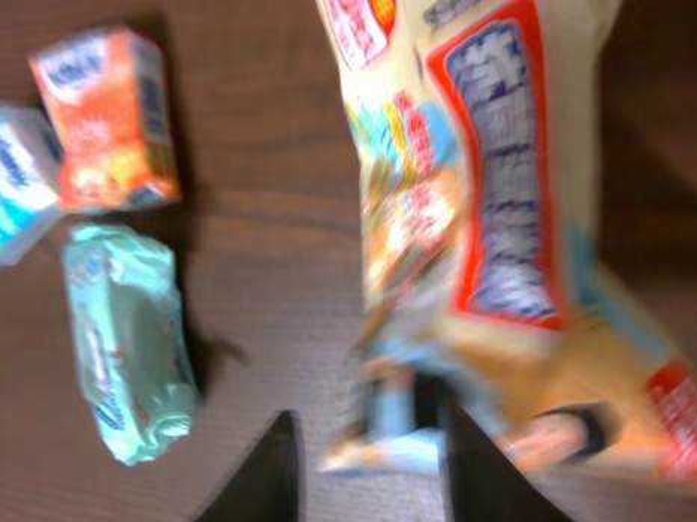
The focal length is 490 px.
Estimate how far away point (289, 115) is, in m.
0.219
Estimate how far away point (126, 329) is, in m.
0.212
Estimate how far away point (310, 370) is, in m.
0.235
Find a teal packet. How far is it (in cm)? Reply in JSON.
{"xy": [138, 383], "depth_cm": 21.5}
